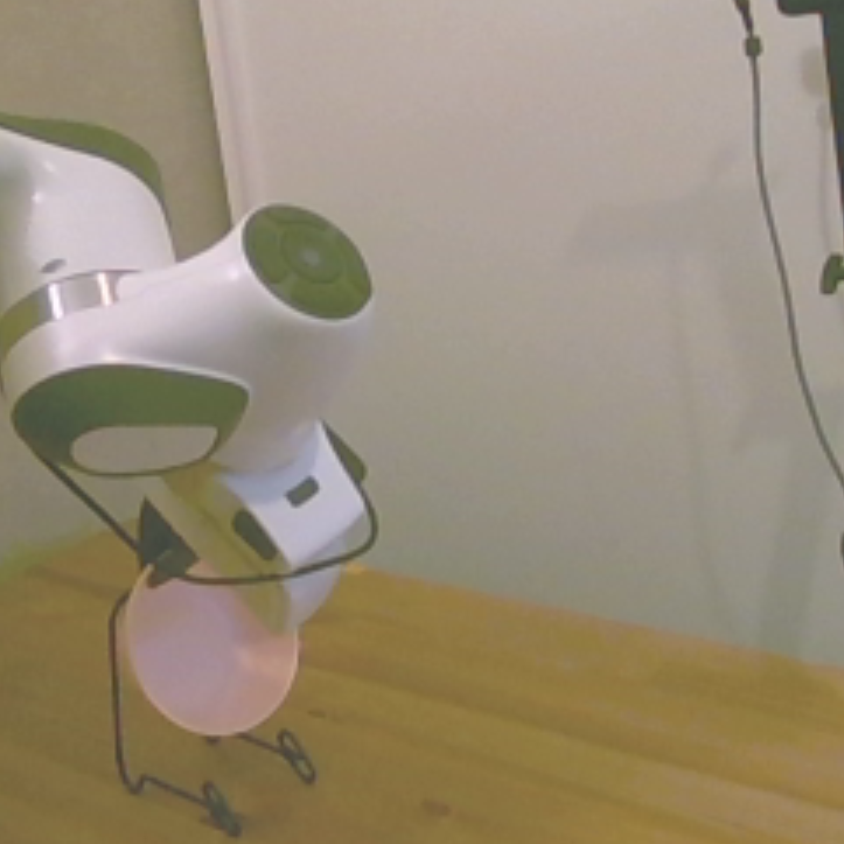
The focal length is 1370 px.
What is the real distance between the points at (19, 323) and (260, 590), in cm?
23.7
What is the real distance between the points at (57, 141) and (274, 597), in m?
0.282
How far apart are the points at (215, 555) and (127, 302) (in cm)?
22.6
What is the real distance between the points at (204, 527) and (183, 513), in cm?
1.8
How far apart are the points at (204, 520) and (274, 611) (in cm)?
6.6
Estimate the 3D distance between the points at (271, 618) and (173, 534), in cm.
9.3
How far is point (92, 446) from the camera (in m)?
0.637
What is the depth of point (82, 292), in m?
0.630
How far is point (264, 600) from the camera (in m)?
0.792
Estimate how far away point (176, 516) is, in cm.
81.8
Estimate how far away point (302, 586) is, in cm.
75.9
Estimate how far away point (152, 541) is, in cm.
87.2
